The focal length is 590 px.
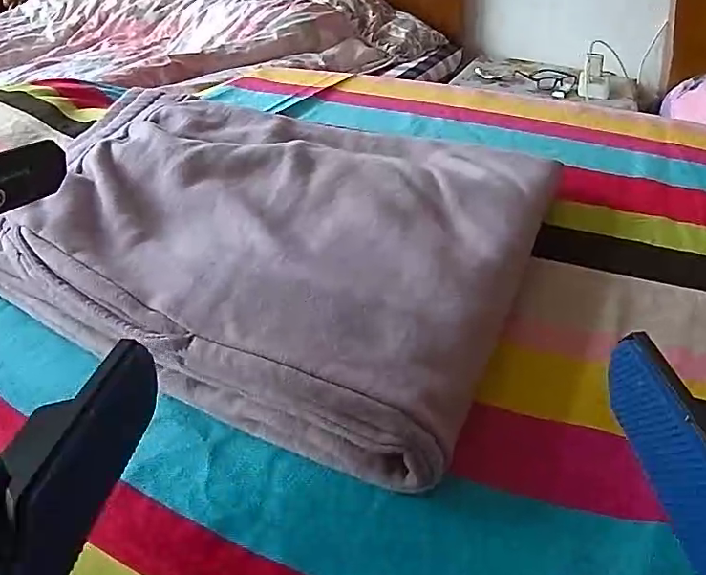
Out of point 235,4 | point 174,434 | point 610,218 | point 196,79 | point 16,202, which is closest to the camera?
point 16,202

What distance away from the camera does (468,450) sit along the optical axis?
242 mm

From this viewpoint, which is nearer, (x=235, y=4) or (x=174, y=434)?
(x=174, y=434)

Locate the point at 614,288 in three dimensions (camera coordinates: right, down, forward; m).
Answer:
(0.154, 0.004, 0.328)

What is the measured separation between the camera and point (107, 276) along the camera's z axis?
266 mm

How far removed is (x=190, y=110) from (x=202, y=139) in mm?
44

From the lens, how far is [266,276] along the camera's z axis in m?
0.269

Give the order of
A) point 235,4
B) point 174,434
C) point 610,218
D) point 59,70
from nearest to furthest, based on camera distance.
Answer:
point 174,434 < point 610,218 < point 59,70 < point 235,4

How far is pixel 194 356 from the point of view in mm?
239

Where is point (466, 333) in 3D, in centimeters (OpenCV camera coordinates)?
(4.8, 2.0, 25.1)

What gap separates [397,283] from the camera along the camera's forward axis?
0.266 meters

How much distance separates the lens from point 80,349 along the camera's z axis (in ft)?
0.968

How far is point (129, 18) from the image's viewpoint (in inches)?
62.59

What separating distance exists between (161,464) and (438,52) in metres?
1.516

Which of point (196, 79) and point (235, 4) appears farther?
point (235, 4)

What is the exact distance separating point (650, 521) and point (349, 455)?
124 mm

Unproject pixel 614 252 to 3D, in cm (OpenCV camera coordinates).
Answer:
(16.9, -1.9, 35.8)

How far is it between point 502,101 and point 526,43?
1.177m

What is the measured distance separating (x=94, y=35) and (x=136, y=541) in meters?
1.755

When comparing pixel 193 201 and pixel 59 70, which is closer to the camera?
pixel 193 201

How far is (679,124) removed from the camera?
0.545 m

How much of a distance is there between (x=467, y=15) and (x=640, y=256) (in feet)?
4.966

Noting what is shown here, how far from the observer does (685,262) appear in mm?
345
